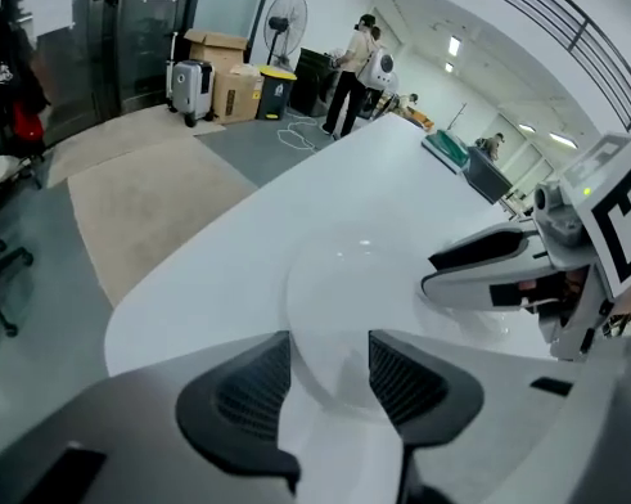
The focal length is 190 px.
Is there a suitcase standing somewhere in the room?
Yes, a silvery suitcase is standing by the wall.
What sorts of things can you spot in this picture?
White table, round white dish, grippers, suitcase, cardboard boxes, fan, bin, people
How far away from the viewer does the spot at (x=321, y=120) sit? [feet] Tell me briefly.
It's about 7.9 ft away.
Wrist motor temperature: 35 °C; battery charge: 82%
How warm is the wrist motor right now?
35 °C
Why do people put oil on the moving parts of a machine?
Oil reduces friction so the parts move smoothly and wear out more slowly.
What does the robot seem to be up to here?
It seems to be handling a round white dish on a table.
